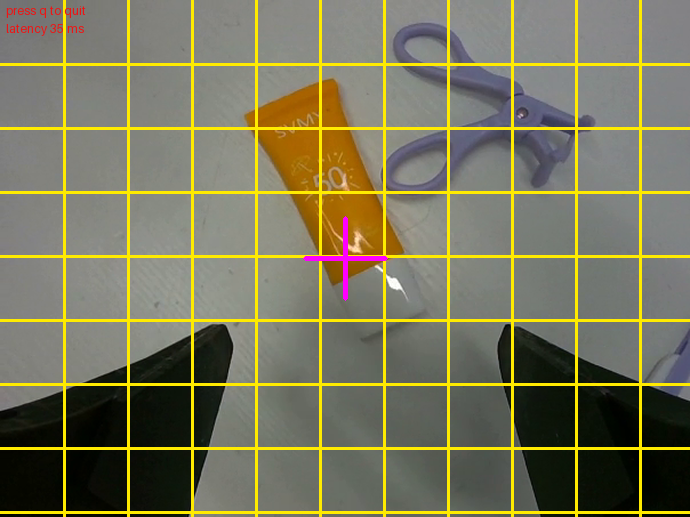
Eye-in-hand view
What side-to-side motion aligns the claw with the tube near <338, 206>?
0.4 inches left.
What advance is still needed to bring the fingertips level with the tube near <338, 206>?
2.7 inches.
